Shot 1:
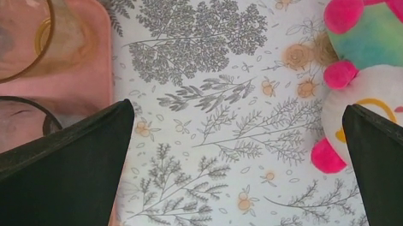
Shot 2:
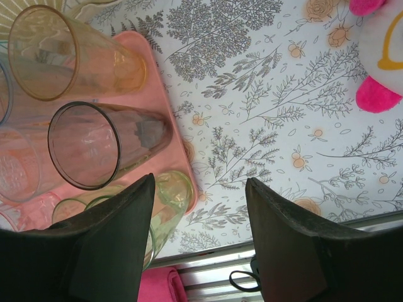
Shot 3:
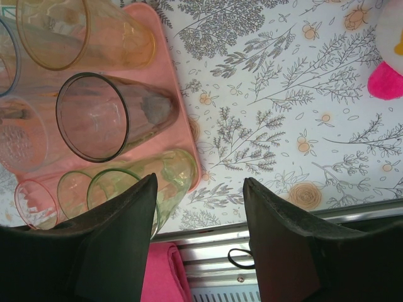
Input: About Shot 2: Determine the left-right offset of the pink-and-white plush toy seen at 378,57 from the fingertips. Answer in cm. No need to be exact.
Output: right by 16
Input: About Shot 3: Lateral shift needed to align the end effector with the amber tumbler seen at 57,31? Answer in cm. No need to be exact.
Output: left by 14
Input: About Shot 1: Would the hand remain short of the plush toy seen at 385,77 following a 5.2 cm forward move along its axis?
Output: yes
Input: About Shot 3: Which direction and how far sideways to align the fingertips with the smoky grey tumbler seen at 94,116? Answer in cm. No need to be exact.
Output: left by 11
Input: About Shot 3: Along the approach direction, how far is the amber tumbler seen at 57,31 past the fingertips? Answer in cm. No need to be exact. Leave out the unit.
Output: 16
